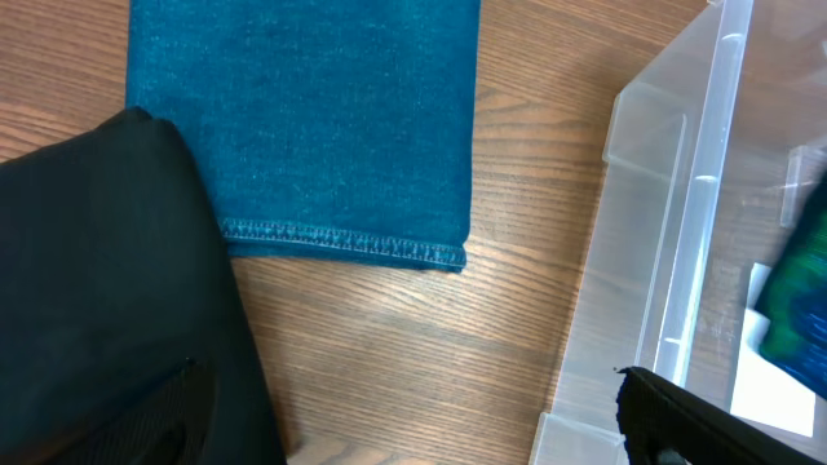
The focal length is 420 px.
- lateral offset of the blue cloth at 312,91 from the gripper fingers (centimetres)?
- Left by 6.4 cm
- Left or right of the gripper: the black cloth at 122,302?
- Left
- In the gripper's frame, where vertically is the blue cloth at 312,91 compared with the gripper's line of pointing (centimetres)?
- Up by 3.7 cm
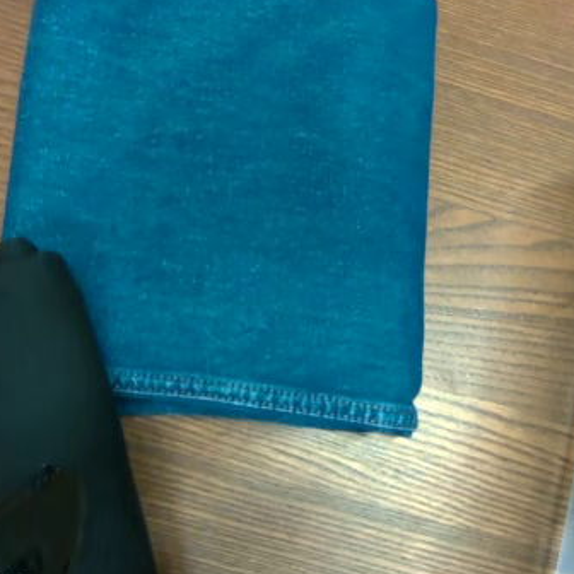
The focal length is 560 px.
- lateral offset of the blue cloth at 224,144 from the gripper fingers (centimetres)?
- Left by 6.4 cm
- In the gripper's frame, where vertically is the blue cloth at 224,144 compared with the gripper's line of pointing (centimetres)?
- Up by 1.7 cm
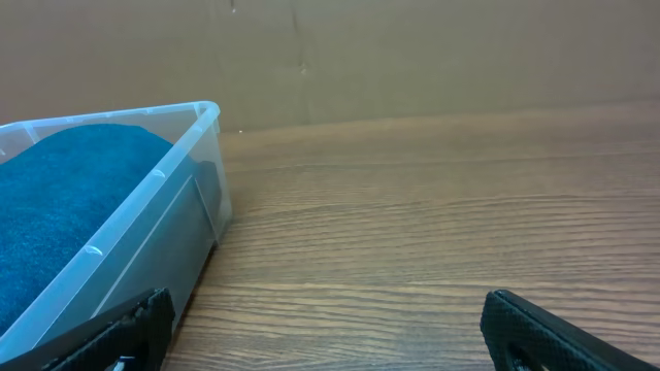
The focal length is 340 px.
- lateral offset of the blue cloth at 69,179 from the gripper fingers (centimetres)?
- Left by 20.7 cm
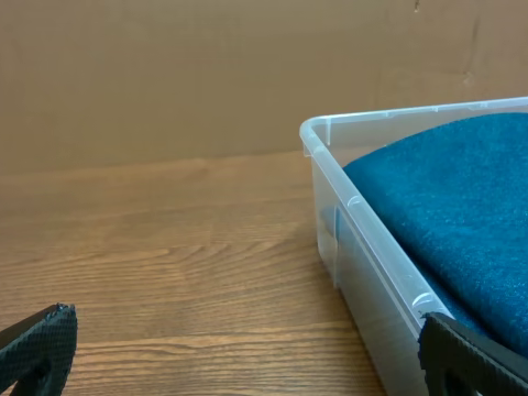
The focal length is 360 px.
- lateral offset of the blue cloth at 479,190 from the gripper fingers (centimetres)?
- Right by 15.1 cm
